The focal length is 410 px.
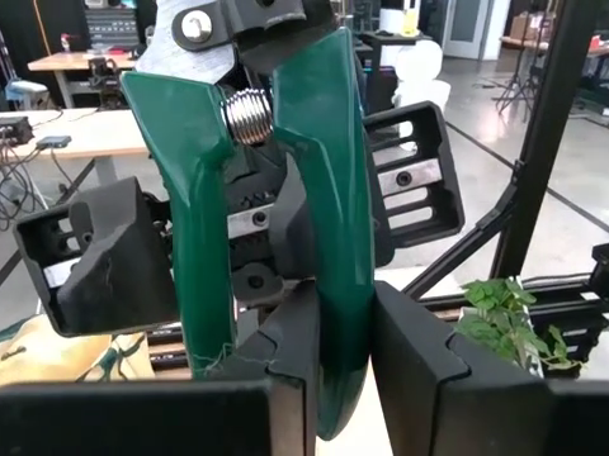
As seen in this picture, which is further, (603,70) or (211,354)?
(603,70)

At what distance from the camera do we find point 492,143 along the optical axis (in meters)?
4.122

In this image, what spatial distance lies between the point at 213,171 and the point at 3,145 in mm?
2027

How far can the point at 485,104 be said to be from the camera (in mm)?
5238

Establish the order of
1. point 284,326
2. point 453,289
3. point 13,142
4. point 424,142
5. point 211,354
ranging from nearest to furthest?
point 284,326 < point 211,354 < point 424,142 < point 453,289 < point 13,142

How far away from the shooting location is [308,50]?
85 millimetres

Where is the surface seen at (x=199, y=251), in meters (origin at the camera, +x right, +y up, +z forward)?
(-0.024, -0.005, 0.094)

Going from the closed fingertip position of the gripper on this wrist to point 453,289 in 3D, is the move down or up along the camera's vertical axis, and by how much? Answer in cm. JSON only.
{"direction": "down", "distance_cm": 9.4}

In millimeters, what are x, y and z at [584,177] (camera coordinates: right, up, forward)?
(2374, 425, 3434)

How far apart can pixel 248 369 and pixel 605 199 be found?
12.571 feet

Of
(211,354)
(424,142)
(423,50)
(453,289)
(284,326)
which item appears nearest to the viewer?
(284,326)

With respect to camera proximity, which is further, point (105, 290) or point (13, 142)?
point (13, 142)

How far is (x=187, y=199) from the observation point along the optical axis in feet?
0.300

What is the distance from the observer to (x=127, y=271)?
123 mm

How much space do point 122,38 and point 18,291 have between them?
3124mm

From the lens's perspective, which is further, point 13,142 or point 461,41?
point 461,41

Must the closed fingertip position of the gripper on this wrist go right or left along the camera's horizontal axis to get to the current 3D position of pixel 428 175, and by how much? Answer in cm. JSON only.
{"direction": "right", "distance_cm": 4.0}

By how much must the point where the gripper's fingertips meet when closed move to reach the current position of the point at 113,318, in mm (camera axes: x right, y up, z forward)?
(-64, -5, 5)

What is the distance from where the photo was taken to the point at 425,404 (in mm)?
63

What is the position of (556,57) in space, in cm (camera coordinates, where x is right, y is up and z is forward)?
(29.7, 20.1, 47.9)

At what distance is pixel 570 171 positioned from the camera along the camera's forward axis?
11.702 ft

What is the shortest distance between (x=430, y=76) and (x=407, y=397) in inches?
159.16

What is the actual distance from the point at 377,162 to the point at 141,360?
0.473 metres

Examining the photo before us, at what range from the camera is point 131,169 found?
10.989 feet

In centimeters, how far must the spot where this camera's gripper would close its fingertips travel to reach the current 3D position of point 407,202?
8.2

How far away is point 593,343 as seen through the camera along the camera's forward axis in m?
0.733

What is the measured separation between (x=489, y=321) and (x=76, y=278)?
0.563 meters
